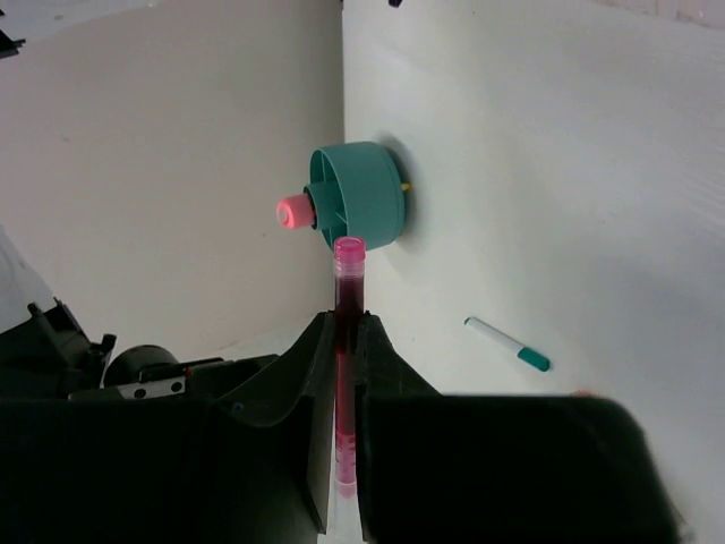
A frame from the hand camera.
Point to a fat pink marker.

[296, 211]

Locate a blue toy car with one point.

I can't answer that: there isn't a blue toy car in the photo.

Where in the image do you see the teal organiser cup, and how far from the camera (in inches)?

[360, 196], 21.1 inches

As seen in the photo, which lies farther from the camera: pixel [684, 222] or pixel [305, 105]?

The more distant is pixel [305, 105].

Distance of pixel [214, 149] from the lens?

The depth is 29.9 inches.

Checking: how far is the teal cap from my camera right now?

Its depth is about 16.2 inches.

